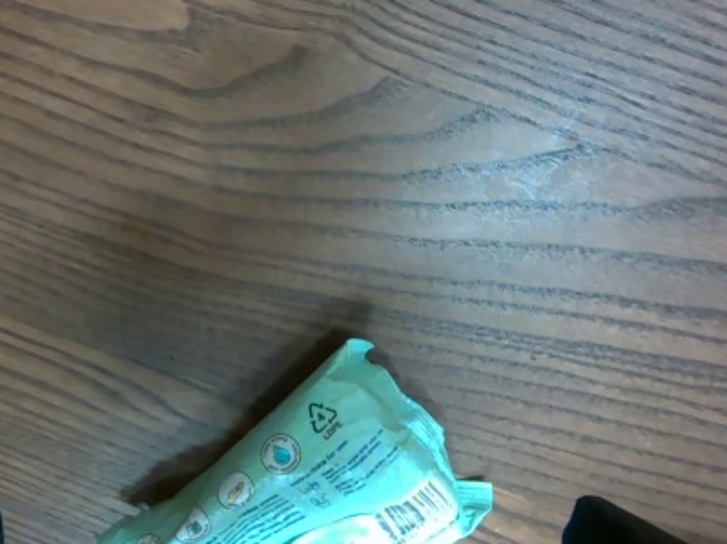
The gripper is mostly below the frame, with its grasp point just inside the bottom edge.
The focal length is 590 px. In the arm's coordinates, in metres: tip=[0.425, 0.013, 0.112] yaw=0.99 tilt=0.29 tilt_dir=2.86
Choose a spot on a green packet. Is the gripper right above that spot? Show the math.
Green packet: pixel (330, 501)
Spot straight below the gripper: (302, 350)
Gap right in the image ≈ 0.011 m
Gap up in the image ≈ -0.046 m
Image right, in the arm's axes = (cos(yaw), sin(yaw)) = (cos(0.99), sin(0.99)) = (0.549, 0.836)
Image up, in the arm's axes = (-sin(yaw), cos(yaw)) = (-0.836, 0.549)
Move = gap right × image right + gap up × image up = 0.011 × (0.549, 0.836) + (-0.046) × (-0.836, 0.549) = (0.044, -0.016) m
Target = tip + move = (0.425, 0.013) + (0.044, -0.016) = (0.469, -0.003) m
Length of the move = √(0.044² + (-0.016)²) = 0.047 m
Lined up (within 0.02 m)? 0.047 ≥ 0.02, so no
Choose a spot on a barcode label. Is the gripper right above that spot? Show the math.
Barcode label: pixel (423, 513)
Spot straight below the gripper: (302, 350)
Gap right in the image ≈ 0.042 m
Gap up in the image ≈ -0.051 m
Image right, in the arm's axes = (cos(yaw), sin(yaw)) = (cos(0.99), sin(0.99)) = (0.549, 0.836)
Image up, in the arm's axes = (-sin(yaw), cos(yaw)) = (-0.836, 0.549)
Move = gap right × image right + gap up × image up = 0.042 × (0.549, 0.836) + (-0.051) × (-0.836, 0.549) = (0.066, 0.007) m
Target = tip + move = (0.425, 0.013) + (0.066, 0.007) = (0.491, 0.020) m
Length of the move = √(0.066² + 0.007²) = 0.066 m
Lined up (within 0.02 m)? 0.066 ≥ 0.02, so no
